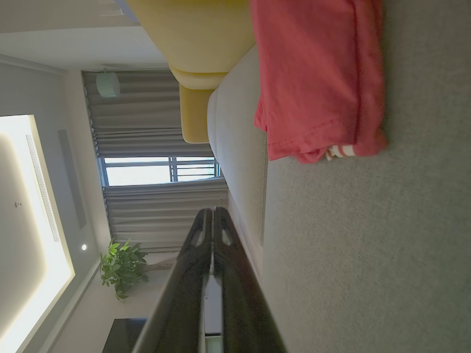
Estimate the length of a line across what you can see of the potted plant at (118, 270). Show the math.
Real span ≈ 61.1 cm
Opposite edges: (101, 272), (144, 267)
Apparent span = √((144 − 101)² + (272 − 267)²) = 43 px
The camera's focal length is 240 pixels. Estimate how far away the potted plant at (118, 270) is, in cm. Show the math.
Depth = focal length × real span ÷ apparent span = 240 × 61.1 ÷ 43 = 341.0 cm
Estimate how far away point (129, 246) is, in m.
3.643
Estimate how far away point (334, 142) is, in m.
0.154
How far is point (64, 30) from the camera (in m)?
1.530
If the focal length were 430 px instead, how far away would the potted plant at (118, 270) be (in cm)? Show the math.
Depth = focal length × real span ÷ apparent span = 430 × 61.1 ÷ 43 = 611.0 cm
